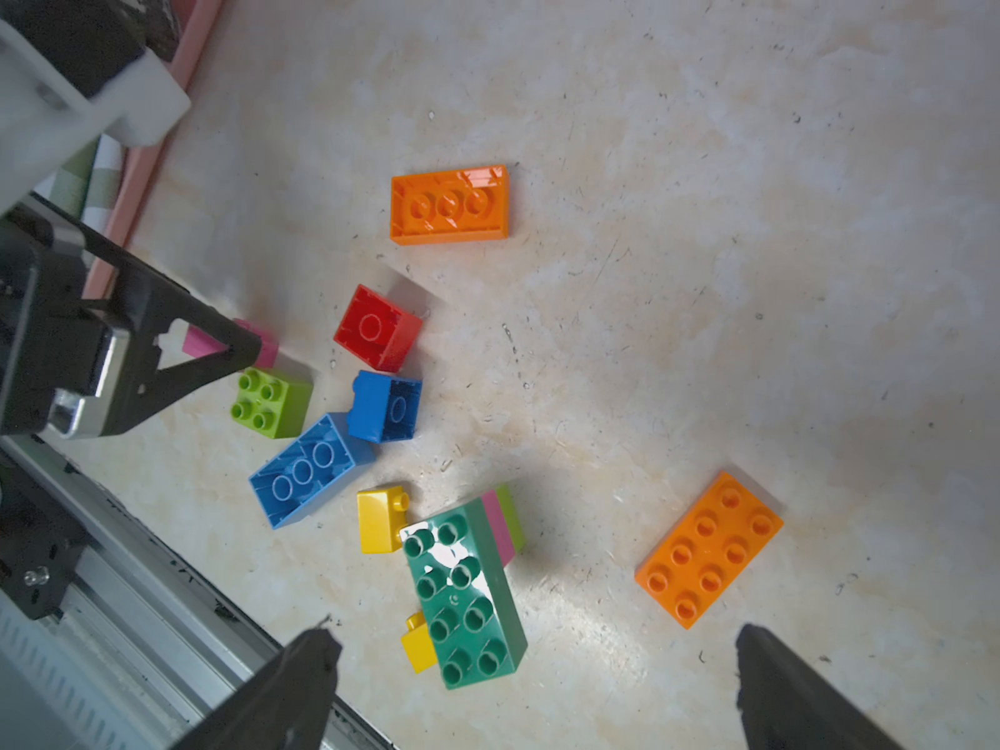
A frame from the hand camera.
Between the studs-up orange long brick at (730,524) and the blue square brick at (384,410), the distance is 0.167 metres.
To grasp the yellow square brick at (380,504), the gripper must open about 0.024 metres.
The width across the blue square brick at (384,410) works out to 0.032 metres.
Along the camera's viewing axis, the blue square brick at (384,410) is 0.205 metres out.
